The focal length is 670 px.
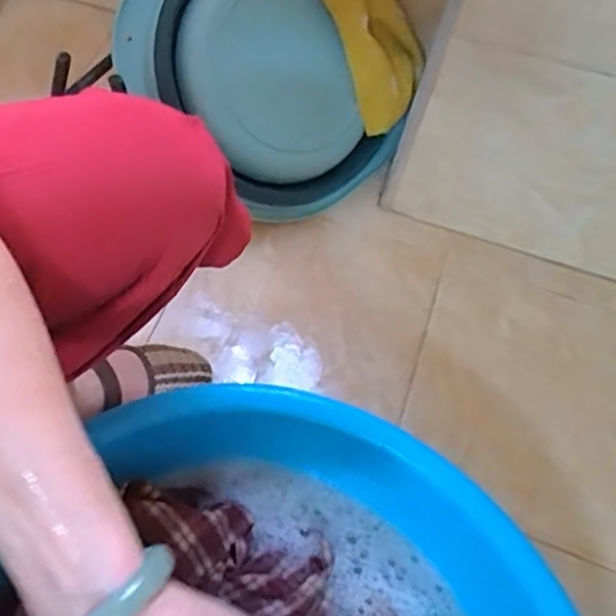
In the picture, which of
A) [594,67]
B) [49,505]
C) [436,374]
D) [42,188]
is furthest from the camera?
[436,374]

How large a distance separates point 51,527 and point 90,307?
0.394ft

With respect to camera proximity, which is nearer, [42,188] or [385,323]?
[42,188]

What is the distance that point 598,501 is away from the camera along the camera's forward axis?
749 millimetres

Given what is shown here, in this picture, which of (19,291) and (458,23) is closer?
(19,291)

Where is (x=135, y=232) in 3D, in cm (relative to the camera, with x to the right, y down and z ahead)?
(-9.2, -4.0, 34.9)

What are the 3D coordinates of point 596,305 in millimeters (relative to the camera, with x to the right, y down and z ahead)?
(343, -8, 883)

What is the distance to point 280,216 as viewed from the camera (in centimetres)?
85.4

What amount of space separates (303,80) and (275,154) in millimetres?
92

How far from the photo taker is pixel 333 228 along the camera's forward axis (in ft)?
2.925

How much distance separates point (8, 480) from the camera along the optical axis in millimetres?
286

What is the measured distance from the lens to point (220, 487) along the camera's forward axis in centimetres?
63.3

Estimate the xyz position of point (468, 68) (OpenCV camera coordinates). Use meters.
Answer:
(0.164, -0.249, 0.705)

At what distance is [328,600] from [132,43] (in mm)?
603

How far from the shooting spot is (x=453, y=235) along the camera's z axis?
89.8cm

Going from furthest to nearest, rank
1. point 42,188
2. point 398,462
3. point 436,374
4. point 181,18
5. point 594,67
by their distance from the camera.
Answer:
point 436,374 → point 181,18 → point 594,67 → point 398,462 → point 42,188

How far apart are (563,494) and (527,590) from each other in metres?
0.224

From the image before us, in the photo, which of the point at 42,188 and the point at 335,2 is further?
the point at 335,2

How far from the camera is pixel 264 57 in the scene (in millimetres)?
757

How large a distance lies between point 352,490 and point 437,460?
0.096 meters

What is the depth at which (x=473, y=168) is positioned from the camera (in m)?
0.813

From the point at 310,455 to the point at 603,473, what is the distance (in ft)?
1.092

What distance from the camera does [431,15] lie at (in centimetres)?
87.3
